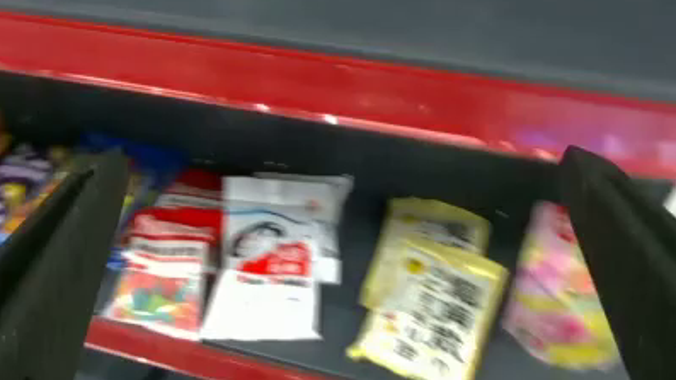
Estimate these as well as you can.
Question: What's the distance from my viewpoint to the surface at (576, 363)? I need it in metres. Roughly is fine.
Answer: 0.67

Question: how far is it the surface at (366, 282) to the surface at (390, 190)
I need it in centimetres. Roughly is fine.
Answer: 17

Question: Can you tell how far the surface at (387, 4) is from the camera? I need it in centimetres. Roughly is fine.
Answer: 37

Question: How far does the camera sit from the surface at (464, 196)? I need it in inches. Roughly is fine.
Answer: 32

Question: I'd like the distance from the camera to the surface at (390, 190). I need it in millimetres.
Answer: 839

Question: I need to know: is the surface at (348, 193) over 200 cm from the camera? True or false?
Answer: false

